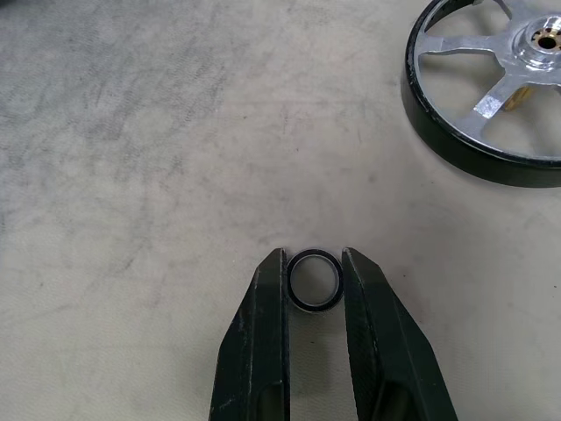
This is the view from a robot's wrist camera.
Input: What's the camera's distance to the spot at pixel (365, 359)?
Options: 73 mm | 34 mm
Output: 73 mm
Input: The spot at pixel (465, 347) to the spot at pixel (62, 46), how far?
Options: 26 mm | 98 mm | 191 mm | 50 mm
Output: 191 mm
Input: Please report the distance between the lens and the spot at pixel (465, 347).
Options: 169 mm | 93 mm
Output: 93 mm
Input: Does the spot at pixel (200, 310) fall at a range of less than 52 mm from the camera?
Options: Yes | No
Output: No
Input: What's the camera depth reading for the spot at pixel (202, 283)?
Options: 223 mm | 109 mm
Output: 109 mm
Input: How far away from the viewer does the spot at pixel (62, 46) sit?
Options: 20 mm | 76 mm | 151 mm | 39 mm
Output: 151 mm
Input: Checking: how far is the spot at pixel (202, 283) from the spot at pixel (200, 310)?
Output: 8 mm.
